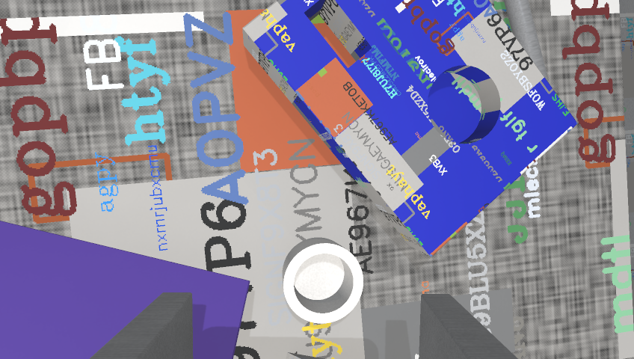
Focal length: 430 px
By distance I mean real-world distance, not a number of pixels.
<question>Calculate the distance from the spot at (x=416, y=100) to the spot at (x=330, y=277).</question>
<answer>77 mm</answer>
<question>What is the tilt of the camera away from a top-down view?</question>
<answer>9 degrees</answer>
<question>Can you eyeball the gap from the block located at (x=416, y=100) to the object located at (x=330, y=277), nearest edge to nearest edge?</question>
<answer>21 mm</answer>
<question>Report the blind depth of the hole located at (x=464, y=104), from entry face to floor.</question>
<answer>14 mm</answer>
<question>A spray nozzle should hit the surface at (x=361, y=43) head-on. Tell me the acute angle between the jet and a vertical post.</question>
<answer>90 degrees</answer>
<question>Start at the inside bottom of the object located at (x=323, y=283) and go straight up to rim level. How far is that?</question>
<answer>14 mm</answer>
